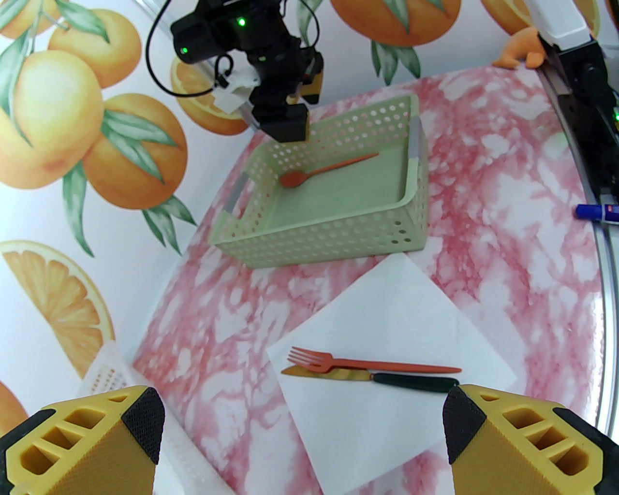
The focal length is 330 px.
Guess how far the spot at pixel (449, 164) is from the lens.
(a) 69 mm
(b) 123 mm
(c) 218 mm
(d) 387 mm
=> d
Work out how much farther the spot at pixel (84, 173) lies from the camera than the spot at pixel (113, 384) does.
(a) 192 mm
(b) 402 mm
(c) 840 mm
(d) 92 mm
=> d
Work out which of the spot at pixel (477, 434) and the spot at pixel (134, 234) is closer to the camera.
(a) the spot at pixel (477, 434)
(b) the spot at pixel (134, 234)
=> a
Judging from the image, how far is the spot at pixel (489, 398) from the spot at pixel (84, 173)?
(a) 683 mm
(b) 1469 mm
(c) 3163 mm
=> a
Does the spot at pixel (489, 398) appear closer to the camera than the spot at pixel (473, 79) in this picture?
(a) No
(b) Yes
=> b
